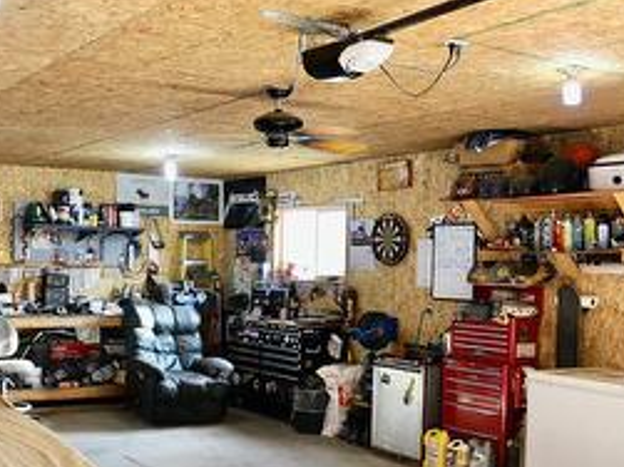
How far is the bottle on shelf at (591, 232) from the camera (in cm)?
471.1
